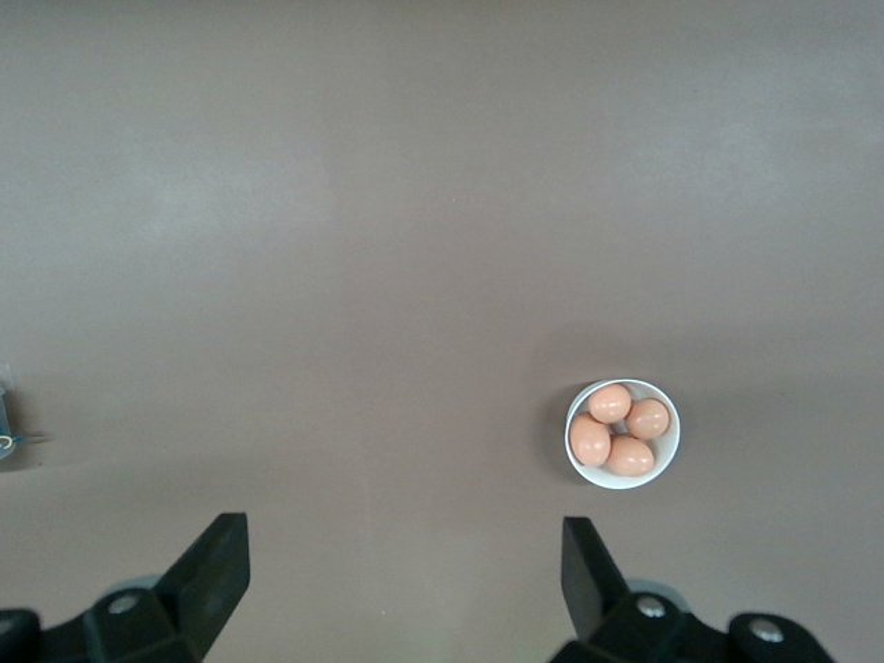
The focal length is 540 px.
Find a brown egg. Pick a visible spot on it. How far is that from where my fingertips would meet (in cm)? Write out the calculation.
Where the fingertips would meet: at (410, 528), depth ≈ 16.4 cm
Brown egg: at (587, 435), depth ≈ 54.6 cm
Forward = object depth - fingertip depth = 54.6 - 16.4 = 38.2 cm
Right of the fingertips ≈ 15.6 cm
Down from the fingertips ≈ 4.5 cm
Distance = sqrt(forward^2 + right^2 + down^2) = sqrt(38.2^2 + 15.6^2 + 4.5^2) = 41.5 cm
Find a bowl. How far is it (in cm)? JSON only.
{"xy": [665, 445], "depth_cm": 55.2}
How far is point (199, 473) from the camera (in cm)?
59.9
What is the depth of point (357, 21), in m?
0.522
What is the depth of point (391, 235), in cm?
55.7
